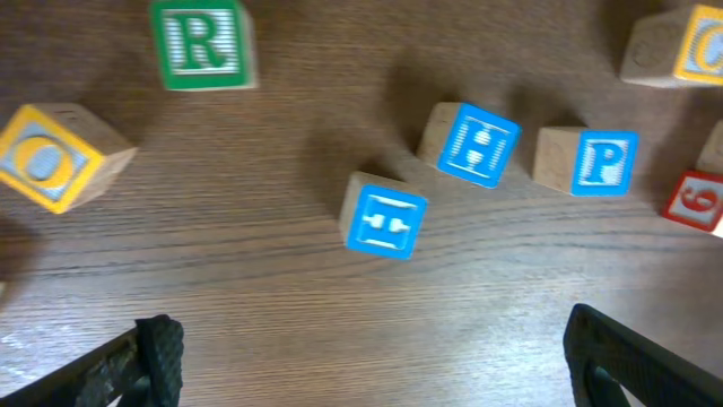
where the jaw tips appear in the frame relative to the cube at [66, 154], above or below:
Below.
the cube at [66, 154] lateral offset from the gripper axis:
Left: 0.109 meters.
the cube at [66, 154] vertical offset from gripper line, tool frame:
Up: 0.029 meters.
